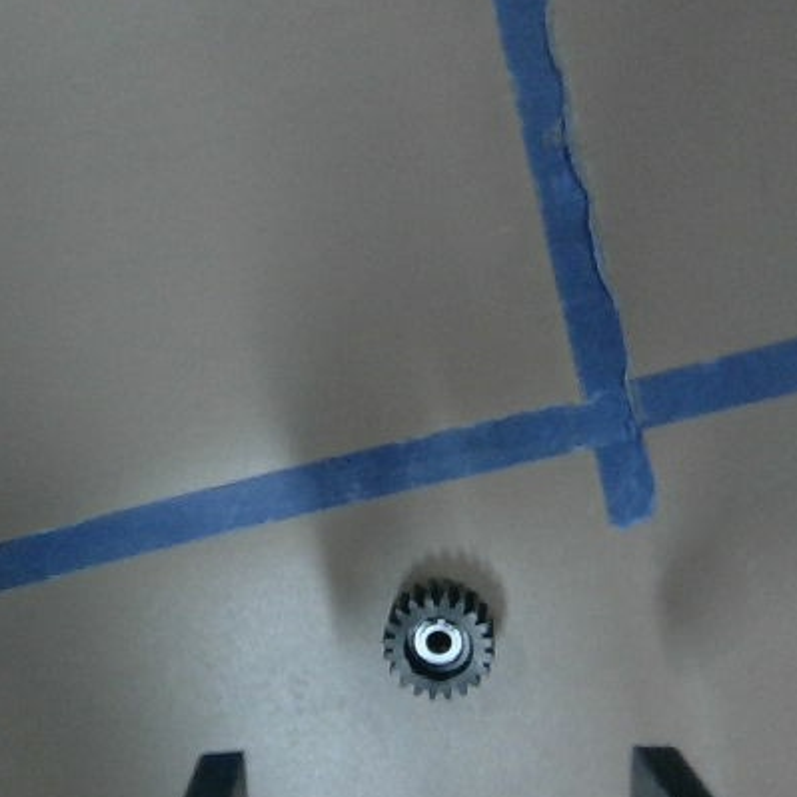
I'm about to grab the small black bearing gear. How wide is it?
Approx. 2.2 cm.

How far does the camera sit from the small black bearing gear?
Approx. 18.8 cm.

